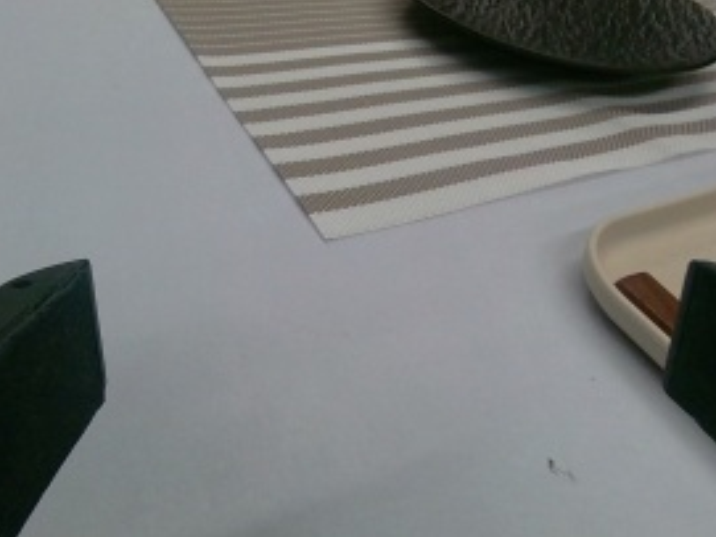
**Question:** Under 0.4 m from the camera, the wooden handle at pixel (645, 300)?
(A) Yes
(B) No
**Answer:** (A)

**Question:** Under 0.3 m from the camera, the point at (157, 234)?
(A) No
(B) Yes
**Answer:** (B)

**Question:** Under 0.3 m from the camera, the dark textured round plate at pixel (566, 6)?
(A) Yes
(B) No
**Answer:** (B)

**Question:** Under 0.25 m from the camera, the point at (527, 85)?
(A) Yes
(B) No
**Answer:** (B)

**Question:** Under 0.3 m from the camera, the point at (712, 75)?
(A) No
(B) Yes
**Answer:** (A)

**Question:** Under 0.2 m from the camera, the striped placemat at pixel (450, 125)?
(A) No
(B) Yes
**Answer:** (A)

